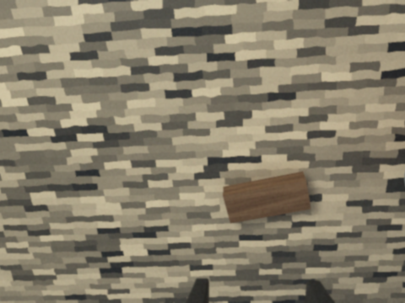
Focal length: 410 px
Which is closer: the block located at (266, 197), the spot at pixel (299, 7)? The spot at pixel (299, 7).
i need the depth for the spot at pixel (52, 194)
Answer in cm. 49.5 centimetres.
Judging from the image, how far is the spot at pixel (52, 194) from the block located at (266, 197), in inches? 10.1 inches.
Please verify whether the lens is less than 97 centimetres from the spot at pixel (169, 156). Yes.
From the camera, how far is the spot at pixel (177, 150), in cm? 45.9 centimetres.
